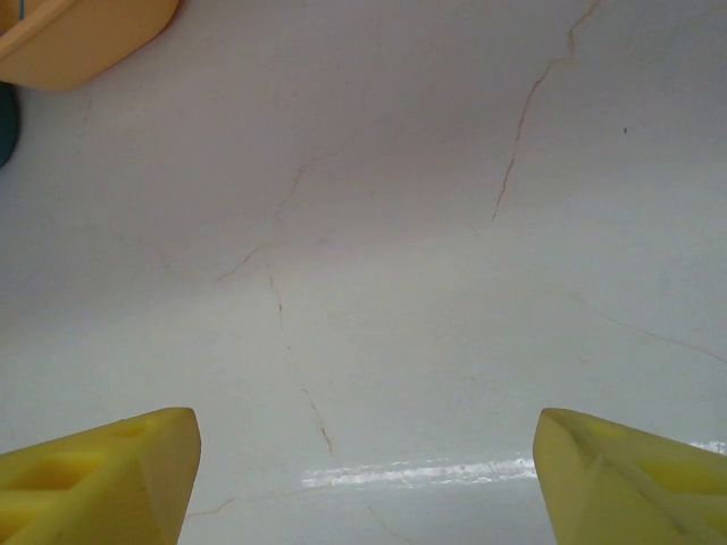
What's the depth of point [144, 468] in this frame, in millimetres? Roughly 74 millimetres.
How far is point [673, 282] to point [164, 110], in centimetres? Roughly 28 centimetres.
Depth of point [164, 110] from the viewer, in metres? Roughly 0.27 metres.
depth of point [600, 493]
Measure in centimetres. Roughly 7 centimetres.
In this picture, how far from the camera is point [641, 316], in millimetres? Roughly 188 millimetres.
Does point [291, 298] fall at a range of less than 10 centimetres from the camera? No.
